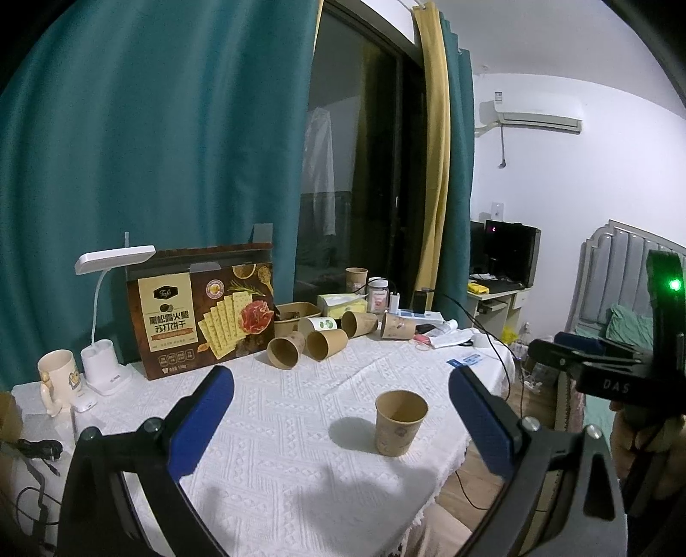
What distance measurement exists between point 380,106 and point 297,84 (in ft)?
3.168

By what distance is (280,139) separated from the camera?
573 millimetres

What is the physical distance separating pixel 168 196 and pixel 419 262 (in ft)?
3.507

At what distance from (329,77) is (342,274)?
4.349ft

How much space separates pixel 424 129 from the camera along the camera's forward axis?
44.71 inches

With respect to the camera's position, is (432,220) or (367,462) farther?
(432,220)

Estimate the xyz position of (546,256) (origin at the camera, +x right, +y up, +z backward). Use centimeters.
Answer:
(167.4, 29.3, -164.2)

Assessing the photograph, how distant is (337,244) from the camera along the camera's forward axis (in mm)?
1605

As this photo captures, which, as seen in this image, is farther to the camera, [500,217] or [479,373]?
[500,217]

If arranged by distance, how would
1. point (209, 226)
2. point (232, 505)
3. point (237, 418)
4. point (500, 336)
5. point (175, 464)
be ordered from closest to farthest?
point (175, 464)
point (232, 505)
point (237, 418)
point (209, 226)
point (500, 336)

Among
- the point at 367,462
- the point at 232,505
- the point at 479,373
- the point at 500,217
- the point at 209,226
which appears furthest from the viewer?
the point at 500,217

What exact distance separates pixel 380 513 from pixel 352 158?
1.600m

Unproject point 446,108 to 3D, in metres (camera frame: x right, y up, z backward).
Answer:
(0.532, 0.916, -0.994)

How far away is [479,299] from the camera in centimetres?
132.7

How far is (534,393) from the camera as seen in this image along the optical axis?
1504mm

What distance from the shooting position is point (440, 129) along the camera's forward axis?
1.015 m

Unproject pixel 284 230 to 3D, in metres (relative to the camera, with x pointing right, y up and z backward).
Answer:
(-0.147, 0.164, -0.679)

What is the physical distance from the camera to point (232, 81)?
47.6 centimetres

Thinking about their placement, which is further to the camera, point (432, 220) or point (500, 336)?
point (500, 336)

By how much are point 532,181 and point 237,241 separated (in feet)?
7.369

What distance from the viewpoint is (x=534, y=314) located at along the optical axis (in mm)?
1776

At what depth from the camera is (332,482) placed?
0.284 m

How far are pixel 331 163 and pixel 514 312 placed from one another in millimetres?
1676
